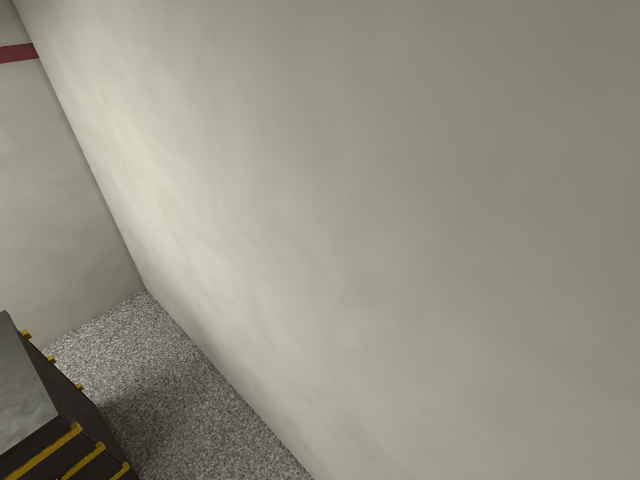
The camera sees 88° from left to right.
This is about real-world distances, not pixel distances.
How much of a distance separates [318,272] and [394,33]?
2.101 ft

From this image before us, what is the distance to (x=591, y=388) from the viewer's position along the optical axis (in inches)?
22.11

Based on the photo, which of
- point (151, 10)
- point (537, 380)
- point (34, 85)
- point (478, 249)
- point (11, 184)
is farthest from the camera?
point (11, 184)

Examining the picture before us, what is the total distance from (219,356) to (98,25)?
2.169m

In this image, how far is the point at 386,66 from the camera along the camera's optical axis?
53.5 cm

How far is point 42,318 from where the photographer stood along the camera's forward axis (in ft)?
9.158

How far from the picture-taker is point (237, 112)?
87.3 cm

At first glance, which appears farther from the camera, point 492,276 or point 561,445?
point 561,445

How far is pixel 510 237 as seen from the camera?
53.1 centimetres

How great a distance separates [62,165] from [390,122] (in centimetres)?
262.6

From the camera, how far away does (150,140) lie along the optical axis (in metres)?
1.388

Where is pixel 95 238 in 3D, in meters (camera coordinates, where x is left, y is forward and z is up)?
(1.879, 2.781, 0.013)

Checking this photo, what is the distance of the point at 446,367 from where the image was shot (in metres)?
0.792

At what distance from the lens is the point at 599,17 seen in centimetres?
35.0

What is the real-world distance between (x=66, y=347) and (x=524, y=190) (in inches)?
145.01

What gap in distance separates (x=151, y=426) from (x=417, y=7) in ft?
10.068

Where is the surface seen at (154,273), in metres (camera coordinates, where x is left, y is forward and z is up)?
(1.373, 2.757, -0.278)

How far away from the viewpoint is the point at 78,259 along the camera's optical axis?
2764mm

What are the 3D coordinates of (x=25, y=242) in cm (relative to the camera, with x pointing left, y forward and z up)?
(213.1, 240.5, -1.8)

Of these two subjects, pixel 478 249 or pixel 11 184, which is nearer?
pixel 478 249

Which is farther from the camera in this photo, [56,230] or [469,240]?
[56,230]

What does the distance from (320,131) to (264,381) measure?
5.684ft

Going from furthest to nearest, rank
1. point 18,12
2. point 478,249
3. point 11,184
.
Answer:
point 11,184 > point 18,12 > point 478,249
